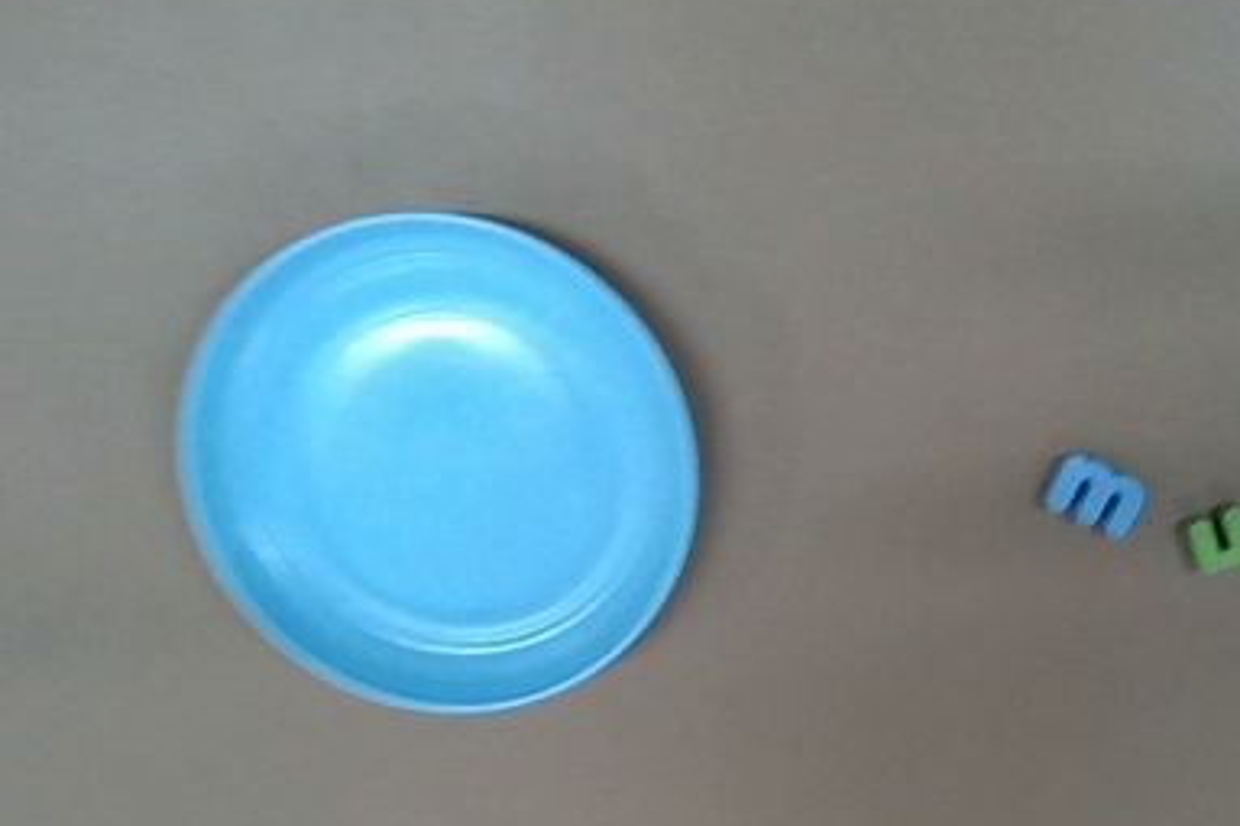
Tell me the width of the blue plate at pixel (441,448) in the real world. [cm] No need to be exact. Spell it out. twenty centimetres
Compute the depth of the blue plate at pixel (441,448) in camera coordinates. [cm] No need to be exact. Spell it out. fifty centimetres
